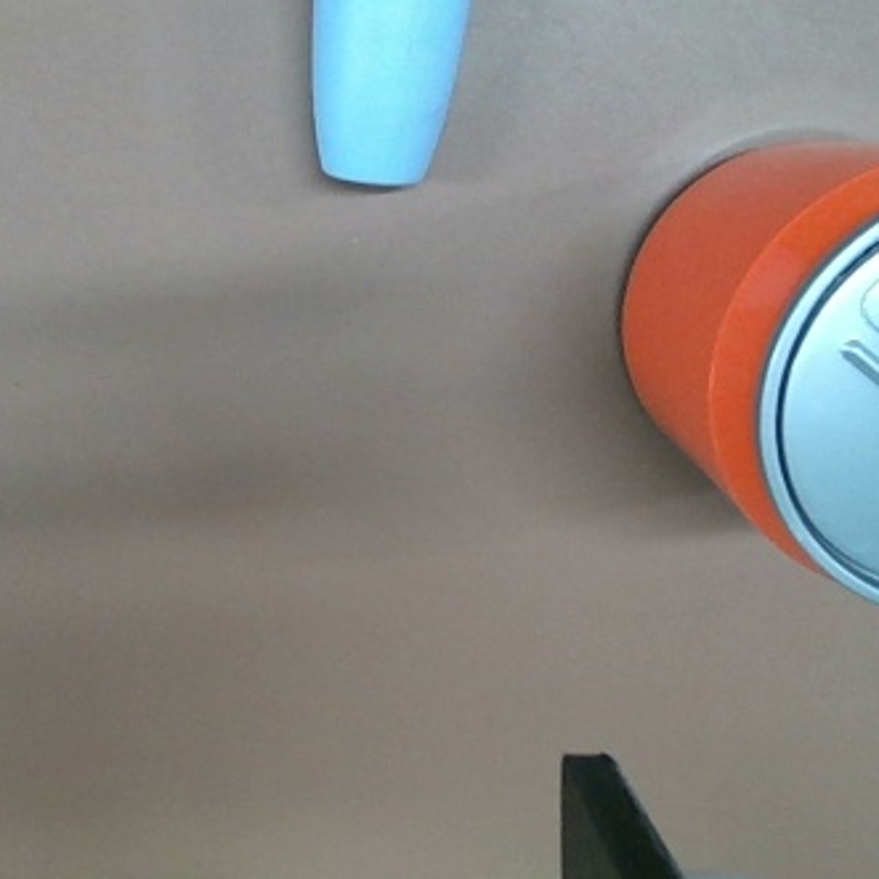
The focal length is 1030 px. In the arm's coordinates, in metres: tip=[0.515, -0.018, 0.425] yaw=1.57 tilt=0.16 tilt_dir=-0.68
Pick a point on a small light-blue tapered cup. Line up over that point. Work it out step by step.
Small light-blue tapered cup: at (389, 6)
Going straight down, the gripper lands at: (377, 321)
Offset right in the image ~ 0.009 m
Offset up in the image ~ 0.160 m
Image right, in the arm's axes = (cos(yaw), sin(yaw)) = (cos(1.57), sin(1.57)) = (0.001, 1.000)
Image up, in the arm's axes = (-sin(yaw), cos(yaw)) = (-1.000, 0.001)
Move = offset right * image right + offset up * image up = 0.009 * (0.001, 1.000) + 0.160 * (-1.000, 0.001) = (-0.160, 0.009) m
Goal = tip + move = (0.515, -0.018) + (-0.160, 0.009) = (0.355, -0.009) m
Distance to move = sqrt((-0.160)**2 + 0.009**2) = 0.160 m
Lined up before the move (within 0.02 m)? 0.160 >= 0.02, so no
